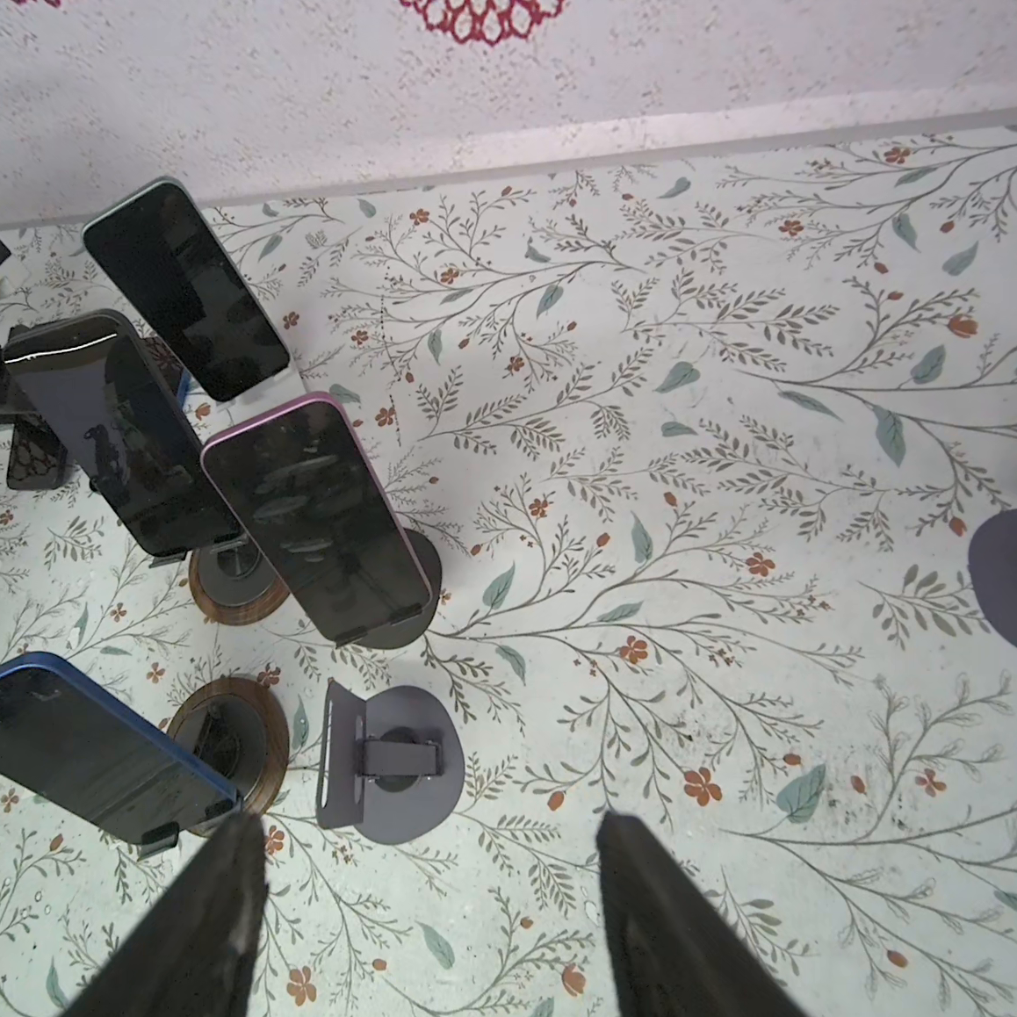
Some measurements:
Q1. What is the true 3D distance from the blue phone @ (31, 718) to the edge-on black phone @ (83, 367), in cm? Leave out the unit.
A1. 16.3

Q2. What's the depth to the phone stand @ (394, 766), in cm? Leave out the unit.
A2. 32.1

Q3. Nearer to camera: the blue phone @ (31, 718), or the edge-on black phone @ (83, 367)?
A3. blue phone

